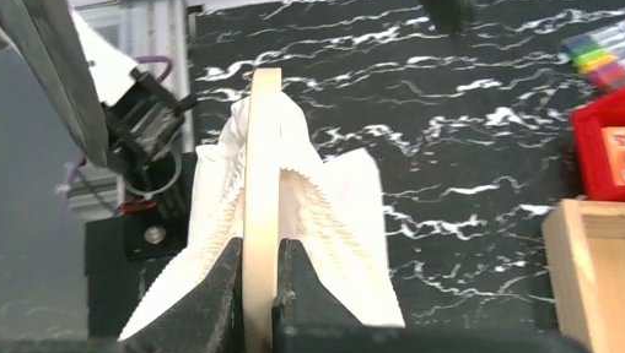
[request] Give me the depth of point <540, 109>. Roughly is fine.
[reply] 25 inches from the camera.
[request] Can you tell how far point <42, 220> is from the camera? Roughly is fine.
[reply] 23 inches from the camera.
[request] What is the distance between the camera and point <130, 136>? Roughly is fine.
[reply] It's roughly 18 inches from the lens.
[request] How far from the camera would you say point <413, 60> is? Roughly is fine.
[reply] 27 inches or so.
[request] Which is nearer in depth, point <392, 53> or point <58, 245>?
[reply] Point <58, 245>, I think.
[request] So how far away from us is point <432, 208> in this picture? Roughly is fine.
[reply] Somewhere near 23 inches.
